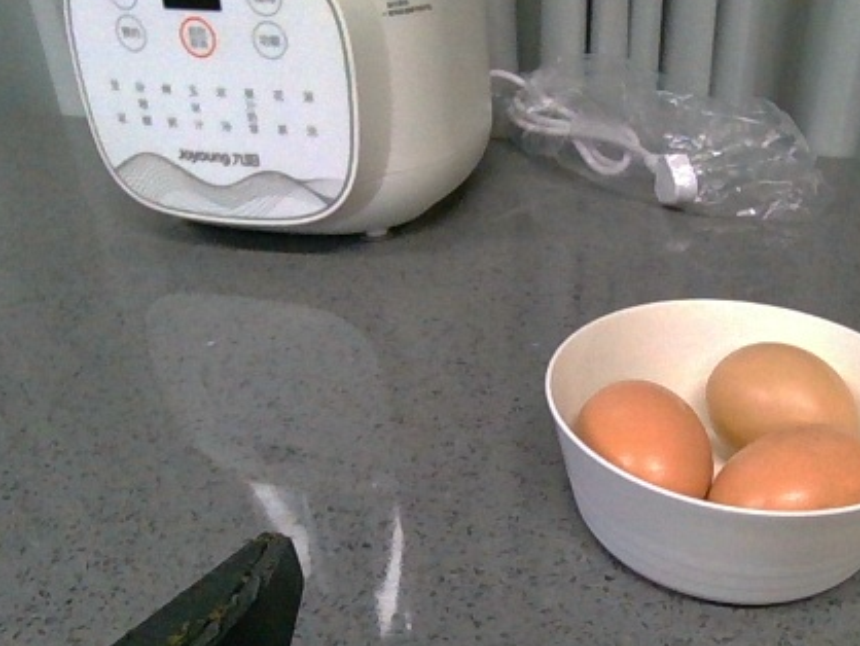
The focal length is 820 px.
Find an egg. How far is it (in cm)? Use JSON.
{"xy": [634, 422], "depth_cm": 24.3}
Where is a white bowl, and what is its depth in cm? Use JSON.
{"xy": [706, 550], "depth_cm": 21.4}
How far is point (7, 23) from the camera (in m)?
0.691
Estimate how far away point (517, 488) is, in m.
0.281
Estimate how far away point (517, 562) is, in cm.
24.9
